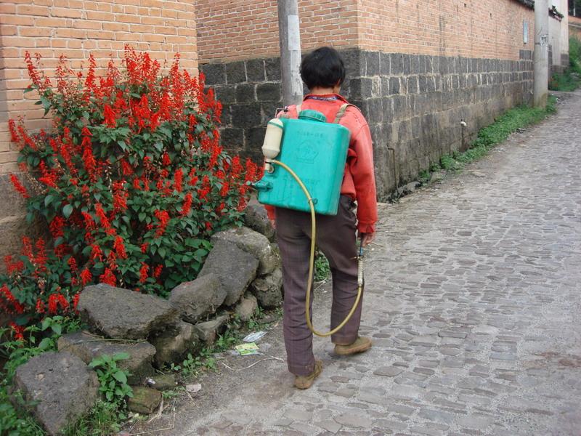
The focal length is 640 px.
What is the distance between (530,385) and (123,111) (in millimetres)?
3437

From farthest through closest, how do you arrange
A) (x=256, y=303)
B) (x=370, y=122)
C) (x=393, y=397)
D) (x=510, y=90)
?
(x=510, y=90), (x=370, y=122), (x=256, y=303), (x=393, y=397)

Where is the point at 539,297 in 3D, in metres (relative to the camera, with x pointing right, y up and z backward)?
(2.06, -0.66, -5.27)

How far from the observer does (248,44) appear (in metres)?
9.72

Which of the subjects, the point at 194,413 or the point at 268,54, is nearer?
the point at 194,413

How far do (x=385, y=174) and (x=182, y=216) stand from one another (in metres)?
4.89

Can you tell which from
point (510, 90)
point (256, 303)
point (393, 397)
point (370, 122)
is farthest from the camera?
point (510, 90)

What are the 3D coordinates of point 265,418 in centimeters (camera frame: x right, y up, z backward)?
(-14, -114, -362)

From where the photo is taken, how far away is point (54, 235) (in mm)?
4703

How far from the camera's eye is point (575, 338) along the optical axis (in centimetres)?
443

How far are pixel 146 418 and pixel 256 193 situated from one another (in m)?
3.17

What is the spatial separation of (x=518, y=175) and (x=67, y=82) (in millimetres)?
8287

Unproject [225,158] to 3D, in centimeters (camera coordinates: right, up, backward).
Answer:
(-58, 53, -562)

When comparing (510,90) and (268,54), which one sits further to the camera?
(510,90)

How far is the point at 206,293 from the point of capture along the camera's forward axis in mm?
4578

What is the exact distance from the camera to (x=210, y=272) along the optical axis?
4918mm

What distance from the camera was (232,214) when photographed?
17.7ft

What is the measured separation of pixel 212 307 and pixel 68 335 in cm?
103

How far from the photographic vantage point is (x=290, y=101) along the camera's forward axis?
6145 mm

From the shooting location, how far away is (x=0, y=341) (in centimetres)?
443

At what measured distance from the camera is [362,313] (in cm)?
512

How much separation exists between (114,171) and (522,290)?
11.6 ft

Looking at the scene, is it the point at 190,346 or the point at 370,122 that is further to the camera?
the point at 370,122
